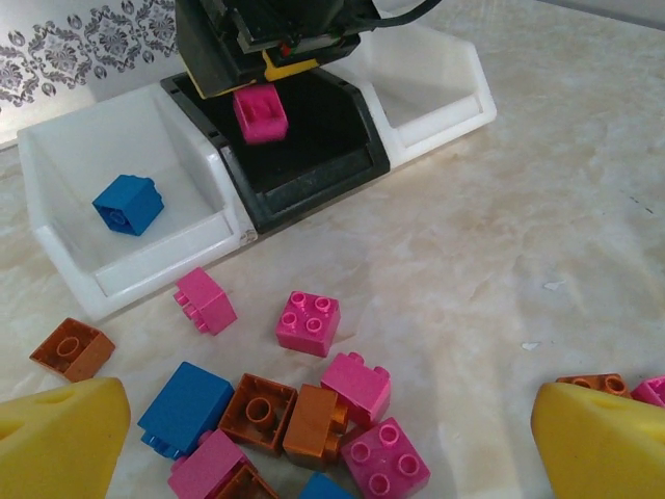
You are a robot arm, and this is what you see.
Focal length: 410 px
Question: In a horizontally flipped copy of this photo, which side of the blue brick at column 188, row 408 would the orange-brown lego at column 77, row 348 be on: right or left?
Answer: right

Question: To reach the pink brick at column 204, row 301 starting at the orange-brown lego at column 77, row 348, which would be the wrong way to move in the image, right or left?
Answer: left

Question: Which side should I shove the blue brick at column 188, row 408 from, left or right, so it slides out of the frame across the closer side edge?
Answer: right

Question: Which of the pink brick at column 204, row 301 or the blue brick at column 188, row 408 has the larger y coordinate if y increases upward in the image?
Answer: the pink brick

